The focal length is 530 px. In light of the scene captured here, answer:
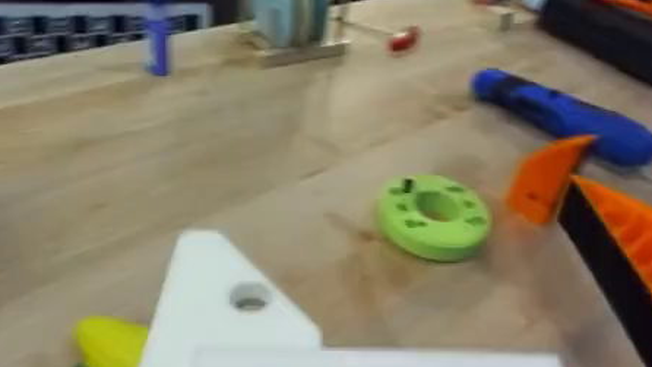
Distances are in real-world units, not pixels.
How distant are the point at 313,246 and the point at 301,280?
35 mm

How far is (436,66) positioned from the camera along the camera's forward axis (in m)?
0.695

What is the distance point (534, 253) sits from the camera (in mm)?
433

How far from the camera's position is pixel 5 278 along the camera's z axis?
34.4cm

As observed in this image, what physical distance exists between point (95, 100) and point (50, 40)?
1.131 meters

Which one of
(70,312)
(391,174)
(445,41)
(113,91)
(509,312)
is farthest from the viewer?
(445,41)

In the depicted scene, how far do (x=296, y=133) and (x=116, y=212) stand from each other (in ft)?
0.624

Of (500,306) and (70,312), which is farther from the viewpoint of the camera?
(500,306)

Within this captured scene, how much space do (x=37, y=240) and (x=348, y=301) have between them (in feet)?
0.729

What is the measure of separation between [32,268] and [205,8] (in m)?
1.407

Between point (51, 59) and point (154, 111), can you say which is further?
point (51, 59)

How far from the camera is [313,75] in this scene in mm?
629

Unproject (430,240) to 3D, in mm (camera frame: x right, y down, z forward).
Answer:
(78, 42, 400)

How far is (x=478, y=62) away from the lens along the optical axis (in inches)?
28.63

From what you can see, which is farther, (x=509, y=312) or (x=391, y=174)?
(x=391, y=174)

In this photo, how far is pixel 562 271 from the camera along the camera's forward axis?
42.2 centimetres

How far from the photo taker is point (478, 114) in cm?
60.4

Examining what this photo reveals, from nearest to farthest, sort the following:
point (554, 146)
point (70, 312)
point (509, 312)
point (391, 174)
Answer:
point (70, 312), point (509, 312), point (554, 146), point (391, 174)

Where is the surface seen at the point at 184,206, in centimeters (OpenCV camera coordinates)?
(-11.2, 1.8, 42.0)

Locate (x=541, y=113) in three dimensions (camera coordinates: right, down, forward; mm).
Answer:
(234, -76, 578)

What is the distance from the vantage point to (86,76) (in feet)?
1.832

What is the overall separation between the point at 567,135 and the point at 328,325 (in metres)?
0.365

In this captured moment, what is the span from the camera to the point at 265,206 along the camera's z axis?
433 millimetres
